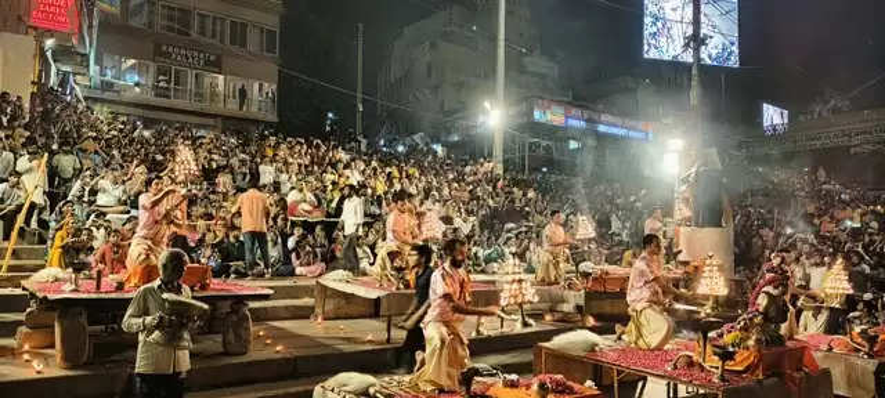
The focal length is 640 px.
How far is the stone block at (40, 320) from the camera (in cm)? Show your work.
Opposite edges: (23, 319), (55, 319)
Real size ~ 36.1 cm
Apparent size = 55 - 23 = 32 px
Distance from the camera = focal length * real size / apparent size = 640 * 36.1 / 32 = 722.0 cm
